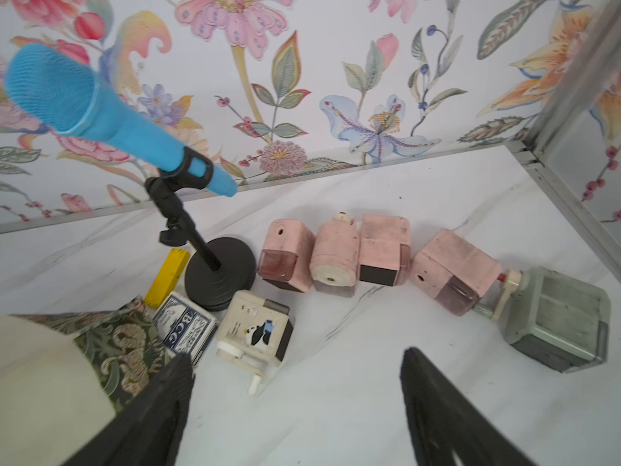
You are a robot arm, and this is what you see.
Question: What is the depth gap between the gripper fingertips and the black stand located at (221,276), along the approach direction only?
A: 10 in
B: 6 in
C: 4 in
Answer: A

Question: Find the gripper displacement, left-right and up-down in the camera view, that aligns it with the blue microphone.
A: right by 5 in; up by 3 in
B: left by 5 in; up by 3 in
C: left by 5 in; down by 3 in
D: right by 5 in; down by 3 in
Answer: B

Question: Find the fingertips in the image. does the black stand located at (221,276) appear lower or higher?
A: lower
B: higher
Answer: B

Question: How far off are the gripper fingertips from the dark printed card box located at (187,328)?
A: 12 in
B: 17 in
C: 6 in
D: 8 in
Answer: A

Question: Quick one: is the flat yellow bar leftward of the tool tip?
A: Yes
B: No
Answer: A

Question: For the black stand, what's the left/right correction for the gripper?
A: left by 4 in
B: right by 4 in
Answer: A

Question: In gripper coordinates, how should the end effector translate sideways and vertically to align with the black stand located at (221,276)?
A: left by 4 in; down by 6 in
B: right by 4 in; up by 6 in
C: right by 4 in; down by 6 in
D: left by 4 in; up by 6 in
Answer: A

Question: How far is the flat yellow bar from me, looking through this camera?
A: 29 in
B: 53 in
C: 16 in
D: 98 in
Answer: C

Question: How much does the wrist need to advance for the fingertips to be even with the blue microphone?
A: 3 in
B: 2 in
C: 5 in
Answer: C

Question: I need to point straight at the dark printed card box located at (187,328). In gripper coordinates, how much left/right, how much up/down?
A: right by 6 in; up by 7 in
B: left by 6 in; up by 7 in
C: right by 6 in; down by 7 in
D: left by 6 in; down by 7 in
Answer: D

